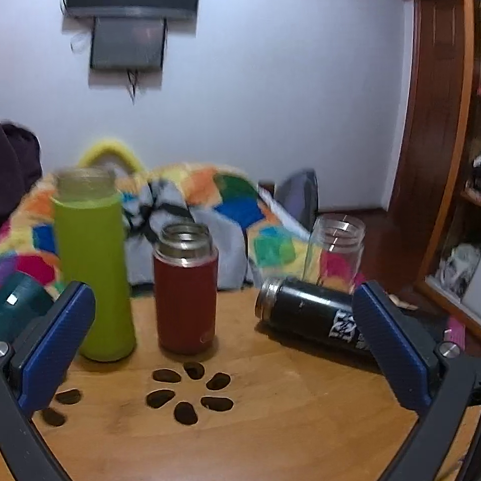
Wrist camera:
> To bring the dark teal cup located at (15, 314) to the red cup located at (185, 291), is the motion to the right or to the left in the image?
right
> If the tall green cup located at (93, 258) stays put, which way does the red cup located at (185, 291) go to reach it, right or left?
left
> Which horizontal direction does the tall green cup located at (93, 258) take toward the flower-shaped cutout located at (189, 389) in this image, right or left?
right
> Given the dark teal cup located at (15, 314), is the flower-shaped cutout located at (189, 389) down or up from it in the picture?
down
